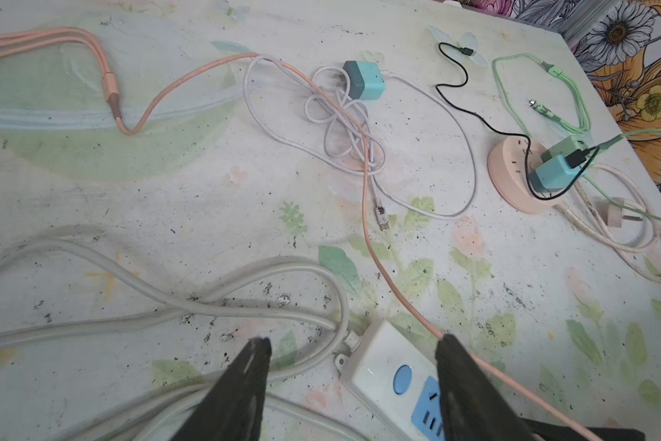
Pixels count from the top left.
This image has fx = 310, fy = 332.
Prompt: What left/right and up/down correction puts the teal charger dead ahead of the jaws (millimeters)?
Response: 19 mm to the right, 17 mm up.

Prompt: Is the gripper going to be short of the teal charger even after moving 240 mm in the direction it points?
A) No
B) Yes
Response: B

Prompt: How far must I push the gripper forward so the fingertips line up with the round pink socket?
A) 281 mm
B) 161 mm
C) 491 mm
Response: A

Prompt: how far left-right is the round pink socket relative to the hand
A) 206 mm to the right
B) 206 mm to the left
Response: A

